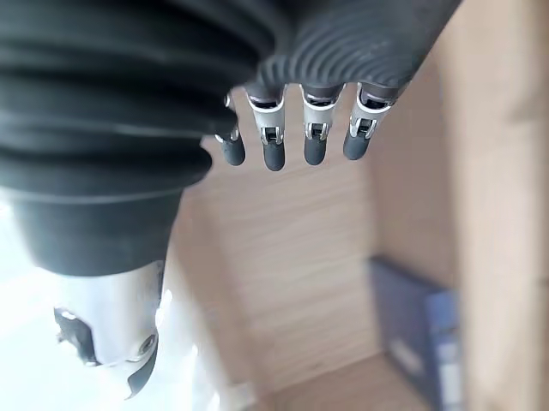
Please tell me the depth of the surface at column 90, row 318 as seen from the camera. The camera is 0.084 m from the surface at column 90, row 318.
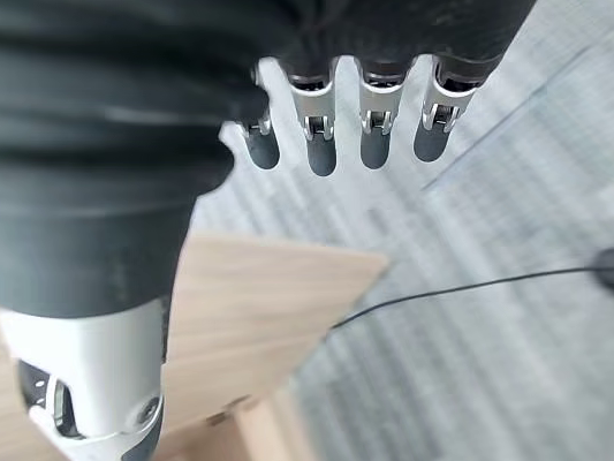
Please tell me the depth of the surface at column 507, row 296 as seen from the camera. The camera is 0.587 m from the surface at column 507, row 296.
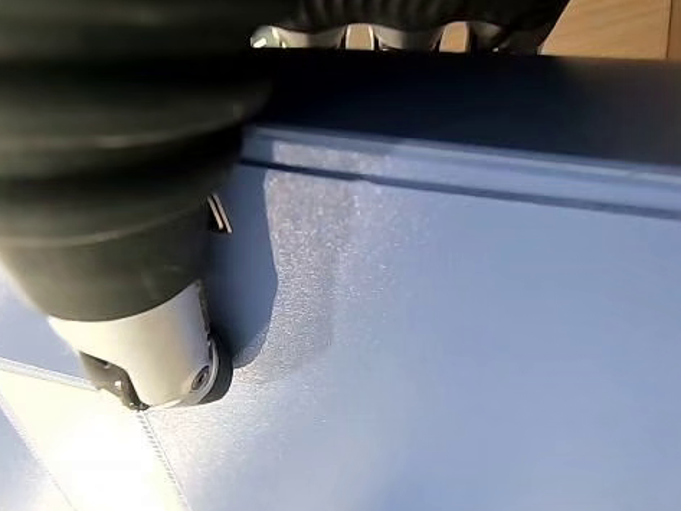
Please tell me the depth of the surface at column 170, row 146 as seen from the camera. The camera is 0.071 m from the surface at column 170, row 146.
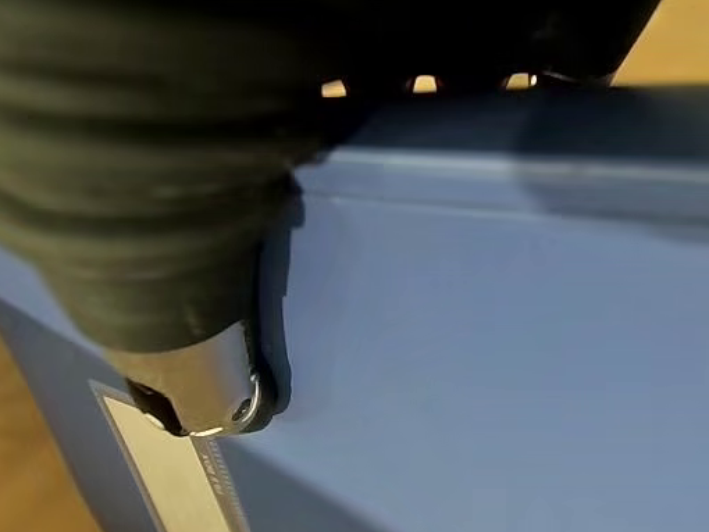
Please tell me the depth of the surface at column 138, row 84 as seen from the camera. The camera is 0.080 m from the surface at column 138, row 84.
